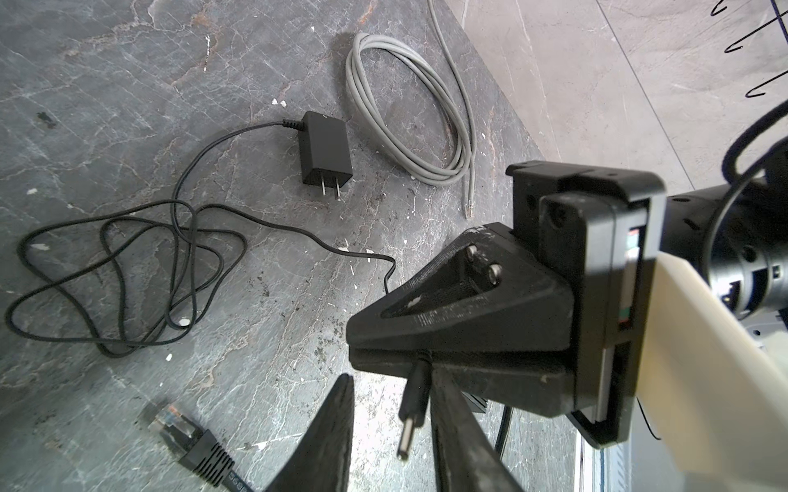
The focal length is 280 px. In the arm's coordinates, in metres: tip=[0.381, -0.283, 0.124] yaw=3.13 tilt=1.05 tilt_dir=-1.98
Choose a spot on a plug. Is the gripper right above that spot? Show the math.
Plug: pixel (412, 409)
Spot straight below the gripper: (390, 392)
Error right in the picture ≈ -0.001 m
Error up in the picture ≈ -0.004 m
Picture right, in the arm's axes = (cos(yaw), sin(yaw)) = (cos(3.13), sin(3.13)) = (-1.000, 0.012)
Picture up, in the arm's axes = (-sin(yaw), cos(yaw)) = (-0.012, -1.000)
Move = error right * picture right + error up * picture up = -0.001 * (-1.000, 0.012) + (-0.004) * (-0.012, -1.000) = (0.001, 0.004) m
Target = tip + move = (0.381, -0.283) + (0.001, 0.004) = (0.382, -0.279) m
Distance to move = sqrt(0.001^2 + 0.004^2) = 0.004 m
Lined up (within 0.02 m)? 0.004 < 0.02, so yes
